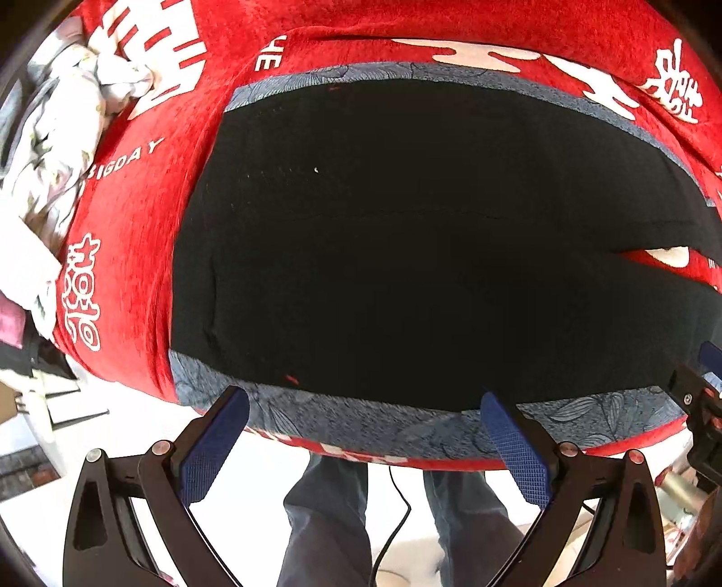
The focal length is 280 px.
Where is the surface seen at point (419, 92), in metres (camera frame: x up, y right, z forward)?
(0.186, 0.049, 0.186)

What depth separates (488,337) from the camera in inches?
6.54

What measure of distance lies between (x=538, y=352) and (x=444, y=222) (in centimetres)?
10.9

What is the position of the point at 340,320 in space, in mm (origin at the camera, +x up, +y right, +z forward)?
(-8, -14, 181)

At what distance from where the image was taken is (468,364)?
16.8cm

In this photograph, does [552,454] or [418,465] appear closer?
[552,454]

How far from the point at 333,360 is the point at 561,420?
0.594ft

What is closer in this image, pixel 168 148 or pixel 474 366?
pixel 474 366

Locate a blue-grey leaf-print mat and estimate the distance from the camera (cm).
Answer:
[361, 425], 18.4 cm

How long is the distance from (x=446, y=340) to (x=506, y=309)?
1.79 inches

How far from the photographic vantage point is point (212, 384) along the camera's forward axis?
0.666 feet

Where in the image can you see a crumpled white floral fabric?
[49,149]

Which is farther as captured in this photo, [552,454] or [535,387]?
[535,387]

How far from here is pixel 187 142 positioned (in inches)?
10.18

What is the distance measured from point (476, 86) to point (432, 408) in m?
0.276

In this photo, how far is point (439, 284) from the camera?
0.564 ft

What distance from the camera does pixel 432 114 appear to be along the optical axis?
182 millimetres

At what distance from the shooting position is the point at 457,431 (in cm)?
17.2

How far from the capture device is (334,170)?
18.8cm
